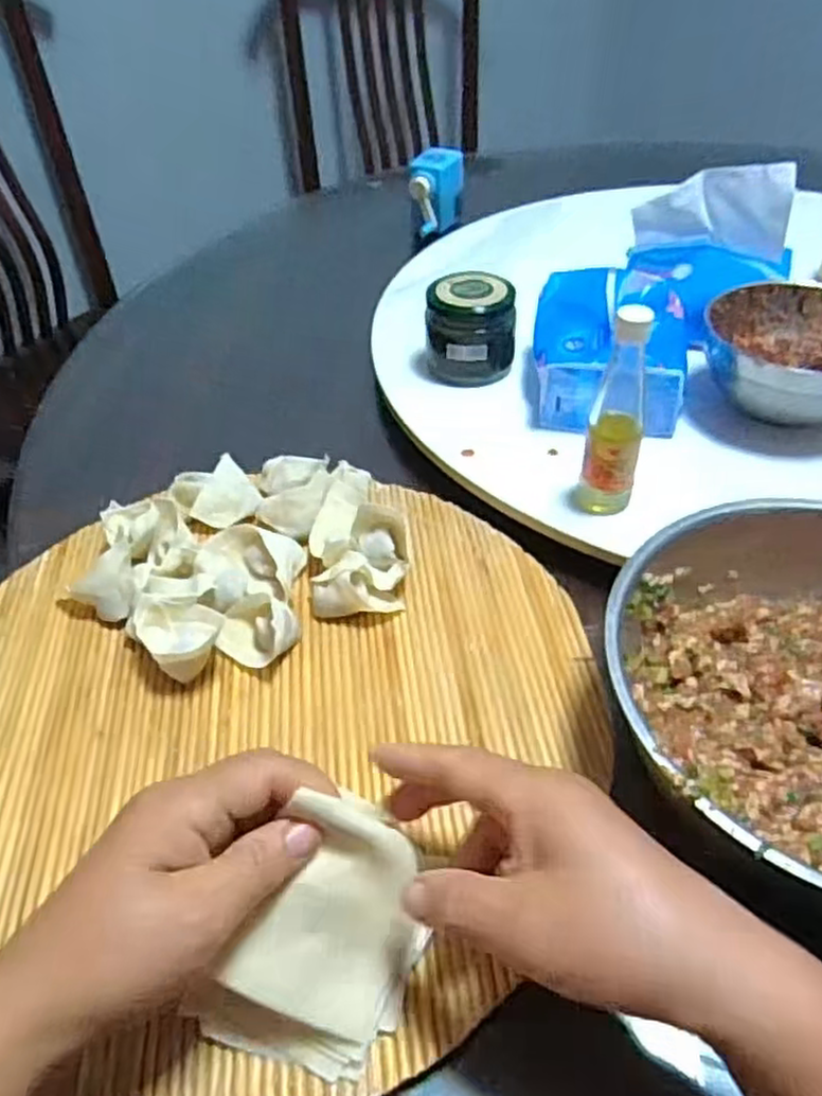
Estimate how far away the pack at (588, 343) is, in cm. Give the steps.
Edges: (583, 269), (583, 433)
True span ≈ 12.7 cm
Apparent span = 433 - 269 = 164 px
Focal length ≈ 760 px
Distance = focal length * true span / apparent span = 760 * 12.7 / 164 = 58.9 cm
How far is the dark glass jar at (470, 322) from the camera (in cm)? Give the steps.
Edges: (470, 271), (470, 387)
True span ≈ 9.4 cm
Apparent span = 387 - 271 = 116 px
Distance = focal length * true span / apparent span = 760 * 9.4 / 116 = 61.6 cm
